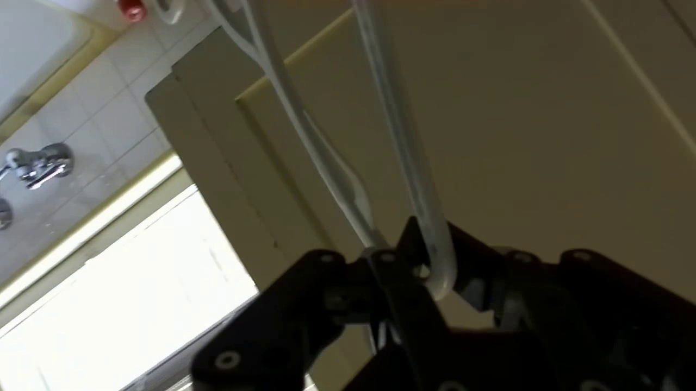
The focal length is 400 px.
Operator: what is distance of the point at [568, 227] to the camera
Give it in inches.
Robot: 14.3 in
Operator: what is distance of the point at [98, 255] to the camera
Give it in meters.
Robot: 0.933 m
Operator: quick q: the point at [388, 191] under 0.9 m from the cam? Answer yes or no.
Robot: yes
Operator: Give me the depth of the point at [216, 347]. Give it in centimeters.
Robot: 8.8 cm
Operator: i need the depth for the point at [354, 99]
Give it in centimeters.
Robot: 38.6 cm
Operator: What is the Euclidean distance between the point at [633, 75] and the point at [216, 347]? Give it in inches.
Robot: 16.0 in
